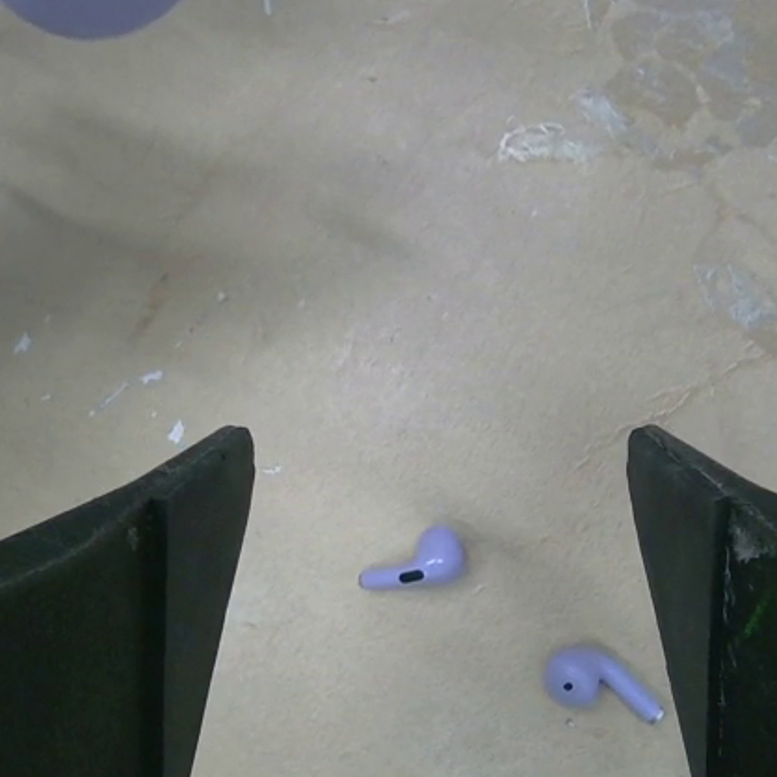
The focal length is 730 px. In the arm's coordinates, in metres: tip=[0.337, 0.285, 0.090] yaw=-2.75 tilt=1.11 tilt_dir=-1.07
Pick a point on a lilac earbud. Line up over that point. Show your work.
Lilac earbud: at (579, 670)
Where the gripper would land: (493, 467)
Gap right in the image ≈ 0.024 m
Gap up in the image ≈ -0.057 m
Image right, in the arm's axes = (cos(yaw), sin(yaw)) = (cos(-2.75), sin(-2.75)) = (-0.924, -0.382)
Image up, in the arm's axes = (-sin(yaw), cos(yaw)) = (0.382, -0.924)
Move = gap right * image right + gap up * image up = 0.024 * (-0.924, -0.382) + (-0.057) * (0.382, -0.924) = (-0.044, 0.044) m
New position = tip + move = (0.337, 0.285) + (-0.044, 0.044) = (0.293, 0.329) m
Distance to move = sqrt((-0.044)^2 + 0.044^2) = 0.062 m
Lined up already (within 0.02 m)? 0.062 >= 0.02, so no
